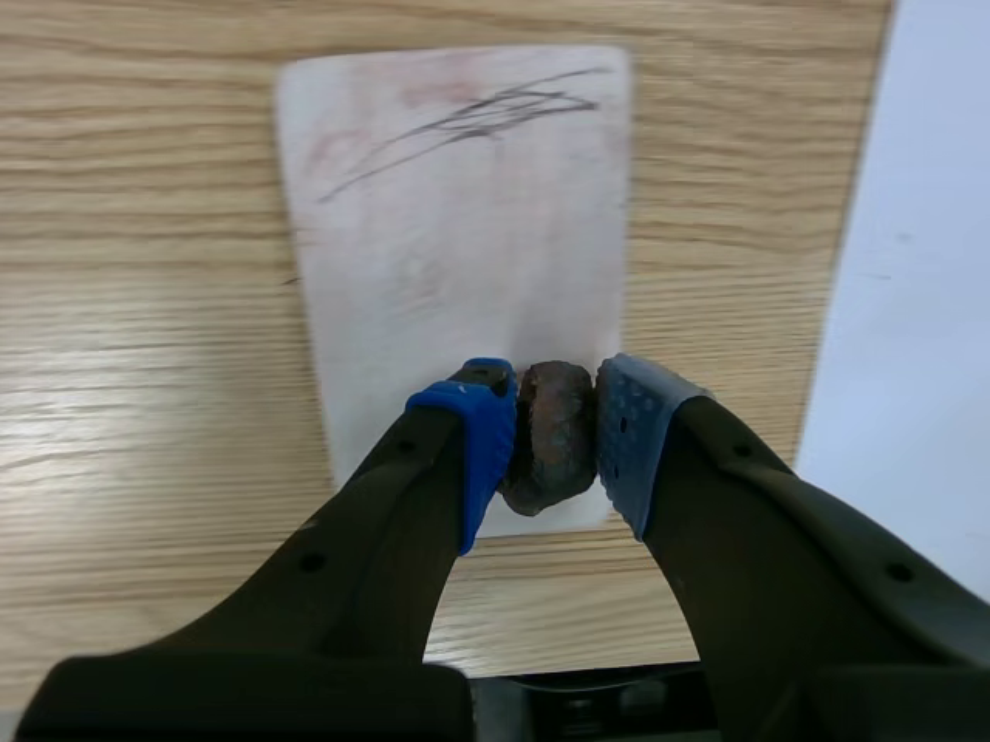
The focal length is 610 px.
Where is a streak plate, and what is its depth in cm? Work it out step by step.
Location: (466, 263)
Opposite edges: (301, 273), (623, 249)
Size in the image = √((623 − 301)² + (273 − 249)²) = 323 px
Actual size ≈ 5.7 cm
Depth = focal length × actual size / size in the image = 610 × 5.7 / 323 = 10.8 cm
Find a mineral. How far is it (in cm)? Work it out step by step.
Location: (545, 452)
Opposite edges: (519, 433), (594, 447)
Size in the image = √((594 − 519)² + (447 − 433)²) = 76 px
Actual size ≈ 1.7 cm
Depth = focal length × actual size / size in the image = 610 × 1.7 / 76 = 13.6 cm
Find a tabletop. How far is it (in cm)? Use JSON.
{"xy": [141, 309], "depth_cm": 12.0}
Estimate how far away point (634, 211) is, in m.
0.12
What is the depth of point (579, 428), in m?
0.13
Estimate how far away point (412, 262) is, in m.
0.11
